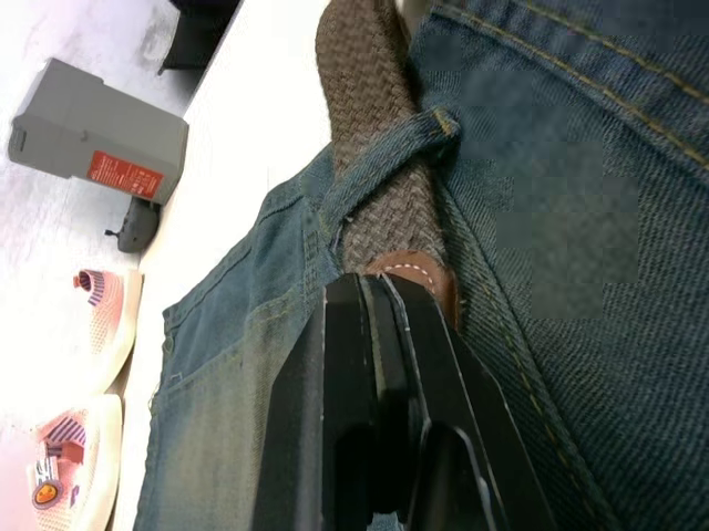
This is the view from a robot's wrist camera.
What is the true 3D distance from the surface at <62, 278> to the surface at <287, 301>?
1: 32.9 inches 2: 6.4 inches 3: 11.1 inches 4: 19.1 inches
4: 19.1 inches
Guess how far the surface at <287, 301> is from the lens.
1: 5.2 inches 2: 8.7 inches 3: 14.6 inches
2: 8.7 inches
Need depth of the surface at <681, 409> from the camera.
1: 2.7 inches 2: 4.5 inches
1: 2.7 inches
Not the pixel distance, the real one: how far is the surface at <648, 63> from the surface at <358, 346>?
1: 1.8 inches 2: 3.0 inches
2: 3.0 inches
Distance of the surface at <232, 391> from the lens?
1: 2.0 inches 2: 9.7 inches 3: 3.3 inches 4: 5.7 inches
2: 9.7 inches
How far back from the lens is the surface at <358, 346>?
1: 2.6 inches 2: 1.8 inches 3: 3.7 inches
1: 2.6 inches
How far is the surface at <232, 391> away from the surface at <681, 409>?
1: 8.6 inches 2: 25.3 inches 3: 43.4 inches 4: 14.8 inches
1: 8.6 inches
